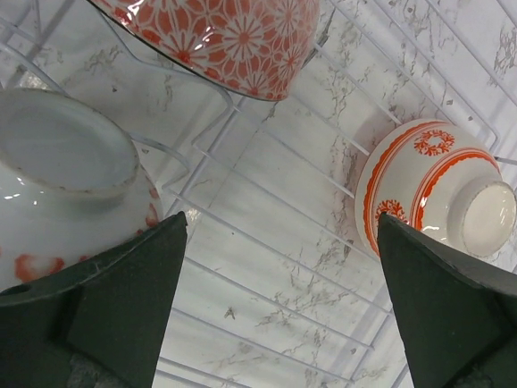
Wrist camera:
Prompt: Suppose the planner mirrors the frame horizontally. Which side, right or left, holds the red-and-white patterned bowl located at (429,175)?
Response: left

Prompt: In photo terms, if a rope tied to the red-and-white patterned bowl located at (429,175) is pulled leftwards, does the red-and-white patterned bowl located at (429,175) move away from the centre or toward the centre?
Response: toward the centre

